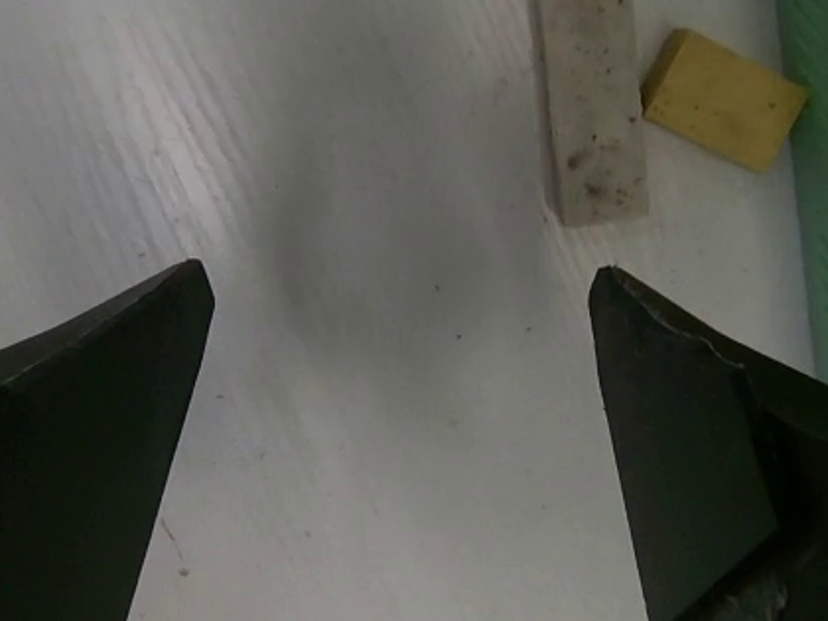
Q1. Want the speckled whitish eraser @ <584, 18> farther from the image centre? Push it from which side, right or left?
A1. left

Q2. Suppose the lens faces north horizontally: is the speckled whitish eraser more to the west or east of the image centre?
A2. east

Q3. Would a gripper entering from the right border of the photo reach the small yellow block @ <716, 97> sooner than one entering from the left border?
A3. yes

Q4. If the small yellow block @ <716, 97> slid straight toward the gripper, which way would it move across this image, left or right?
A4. left

